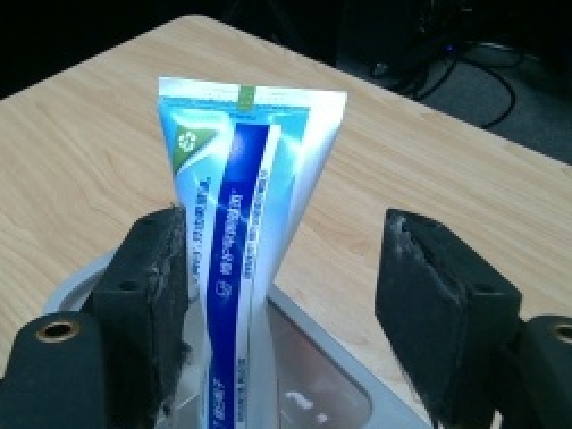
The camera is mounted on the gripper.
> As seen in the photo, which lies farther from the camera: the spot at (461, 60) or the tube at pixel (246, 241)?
The spot at (461, 60) lies farther out.
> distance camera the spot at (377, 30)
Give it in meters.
Approximately 1.574 m.
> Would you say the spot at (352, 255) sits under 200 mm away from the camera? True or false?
false
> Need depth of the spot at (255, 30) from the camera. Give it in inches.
Approximately 62.0 in.
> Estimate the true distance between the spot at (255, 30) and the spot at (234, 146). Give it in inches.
About 60.7 in apart.
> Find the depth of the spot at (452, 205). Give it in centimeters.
Around 37.4 cm.
